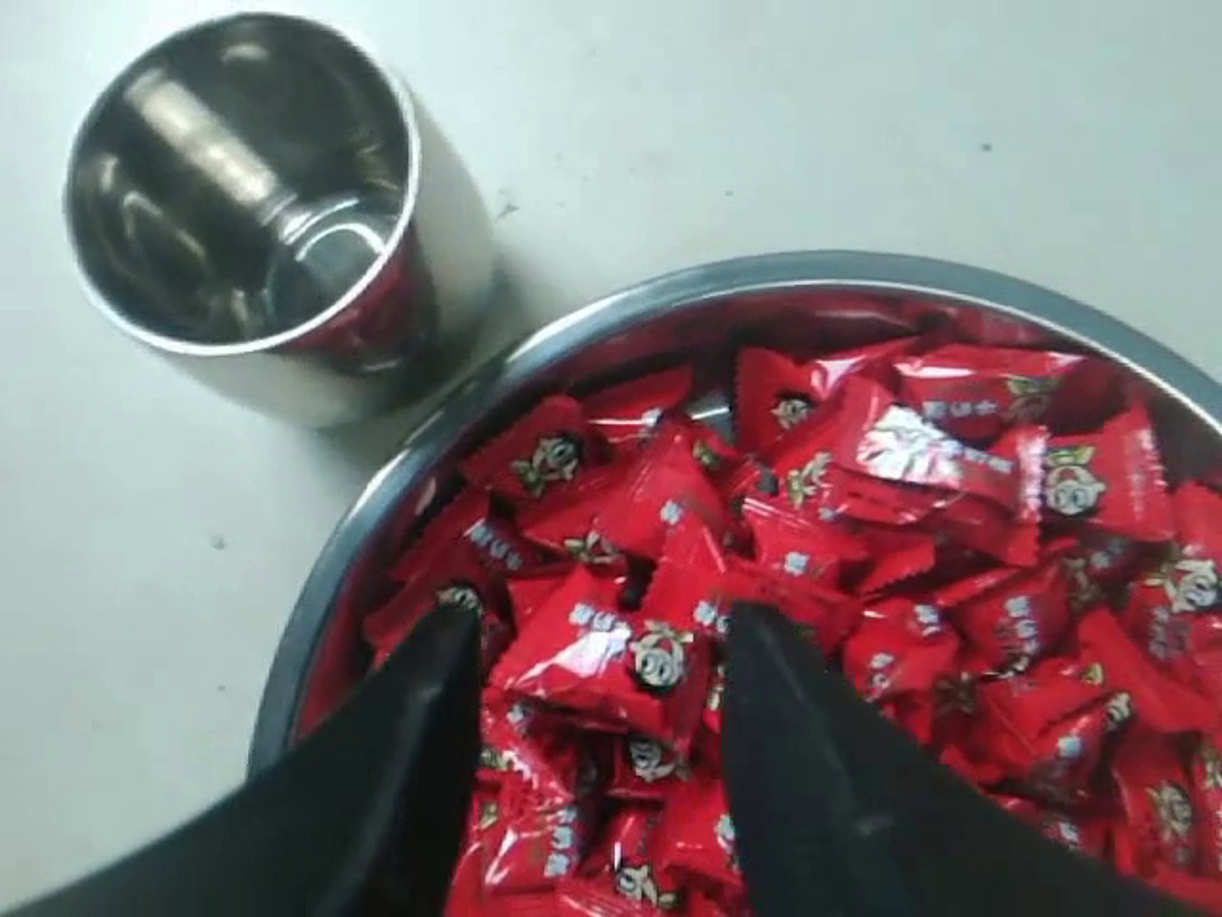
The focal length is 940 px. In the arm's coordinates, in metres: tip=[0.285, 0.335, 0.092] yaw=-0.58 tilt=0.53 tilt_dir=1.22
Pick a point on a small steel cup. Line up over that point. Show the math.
Small steel cup: pixel (277, 224)
Where the gripper would land: (643, 634)
Offset right in the picture ~ -0.090 m
Offset up in the picture ~ 0.093 m
Picture right, in the arm's axes = (cos(yaw), sin(yaw)) = (cos(-0.58), sin(-0.58)) = (0.836, -0.548)
Picture up, in the arm's axes = (-sin(yaw), cos(yaw)) = (0.548, 0.836)
Move = offset right * picture right + offset up * picture up = -0.090 * (0.836, -0.548) + 0.093 * (0.548, 0.836) = (-0.024, 0.127) m
Goal = tip + move = (0.285, 0.335) + (-0.024, 0.127) = (0.261, 0.462) m
Distance to move = sqrt((-0.024)**2 + 0.127**2) = 0.129 m
Lined up before moving (within 0.02 m)? 0.129 >= 0.02, so no
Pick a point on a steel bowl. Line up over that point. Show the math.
Steel bowl: pixel (799, 300)
Where the gripper would land: (643, 634)
Offset right in the picture ~ 0.032 m
Offset up in the picture ~ 0.071 m
Picture right, in the arm's axes = (cos(yaw), sin(yaw)) = (cos(-0.58), sin(-0.58)) = (0.836, -0.548)
Picture up, in the arm's axes = (-sin(yaw), cos(yaw)) = (0.548, 0.836)
Move = offset right * picture right + offset up * picture up = 0.032 * (0.836, -0.548) + 0.071 * (0.548, 0.836) = (0.066, 0.042) m
Goal = tip + move = (0.285, 0.335) + (0.066, 0.042) = (0.351, 0.377) m
Distance to move = sqrt(0.066**2 + 0.042**2) = 0.078 m
Lined up before moving (within 0.02 m)? 0.078 >= 0.02, so no
